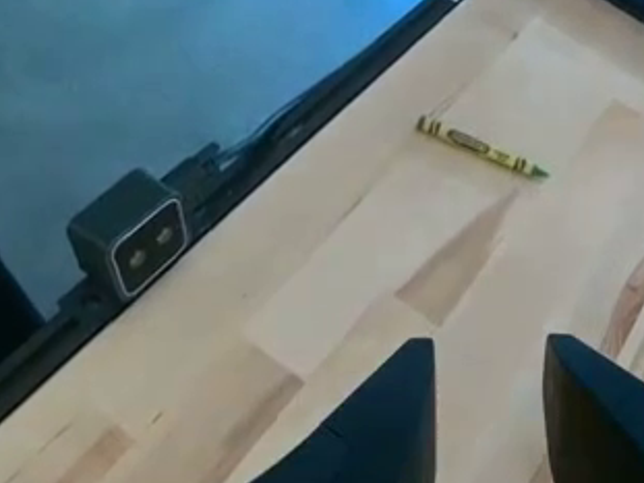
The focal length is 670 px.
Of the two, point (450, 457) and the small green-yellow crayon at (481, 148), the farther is the small green-yellow crayon at (481, 148).
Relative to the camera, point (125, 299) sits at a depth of 13.6 inches.
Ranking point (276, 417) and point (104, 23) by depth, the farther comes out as point (104, 23).
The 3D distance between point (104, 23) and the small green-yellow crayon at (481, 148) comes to 56.4 inches.
